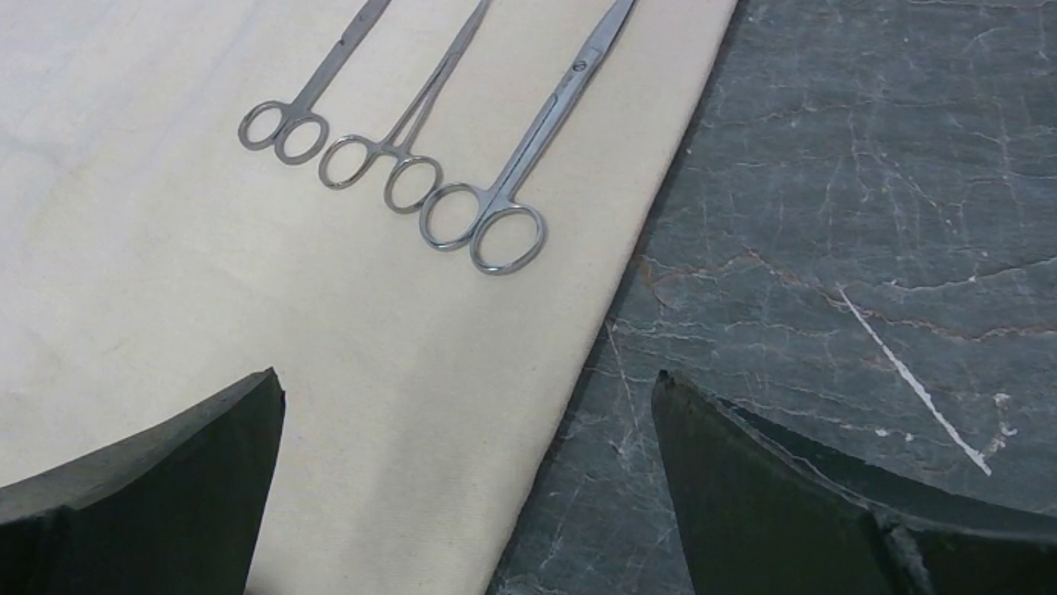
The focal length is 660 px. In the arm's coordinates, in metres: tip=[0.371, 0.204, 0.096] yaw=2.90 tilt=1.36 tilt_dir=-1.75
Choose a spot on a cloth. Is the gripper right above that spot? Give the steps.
Cloth: pixel (92, 260)
Going straight down, the gripper lands at: (531, 466)
Offset right in the image ~ -0.212 m
Offset up in the image ~ 0.113 m
Image right, in the arm's axes = (cos(yaw), sin(yaw)) = (cos(2.90), sin(2.90)) = (-0.971, 0.239)
Image up, in the arm's axes = (-sin(yaw), cos(yaw)) = (-0.239, -0.971)
Move = offset right * image right + offset up * image up = -0.212 * (-0.971, 0.239) + 0.113 * (-0.239, -0.971) = (0.179, -0.160) m
Target = tip + move = (0.371, 0.204) + (0.179, -0.160) = (0.550, 0.044) m
Distance to move = sqrt(0.179**2 + (-0.160)**2) = 0.240 m
Lined up (within 0.02 m)? 0.240 >= 0.02, so no
